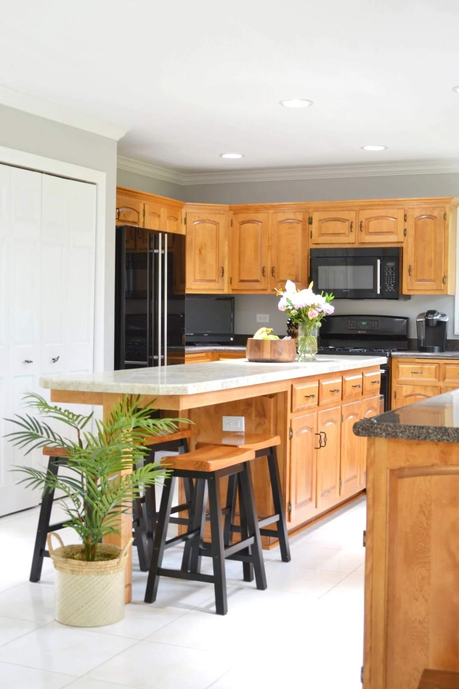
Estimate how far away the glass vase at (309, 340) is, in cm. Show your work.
Edge pixels: (308, 323), (307, 361)
True size ≈ 22.4 cm
Size in the image = sqrt((308 - 307)^2 + (361 - 323)^2) = 38 px
Focal length ≈ 780 px
Distance from the camera = focal length * true size / size in the image = 780 * 22.4 / 38 = 459.8 cm
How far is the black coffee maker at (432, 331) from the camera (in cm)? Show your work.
Edge pixels: (432, 309), (432, 352)
True size ≈ 35.1 cm
Size in the image = 352 - 309 = 43 px
Distance from the camera = focal length * true size / size in the image = 780 * 35.1 / 43 = 636.7 cm
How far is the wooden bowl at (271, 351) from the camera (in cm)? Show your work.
Edge pixels: (245, 350), (296, 351)
True size ≈ 28.4 cm
Size in the image = sqrt((296 - 245)^2 + (351 - 350)^2) = 51 px
Distance from the camera = focal length * true size / size in the image = 780 * 28.4 / 51 = 434.4 cm
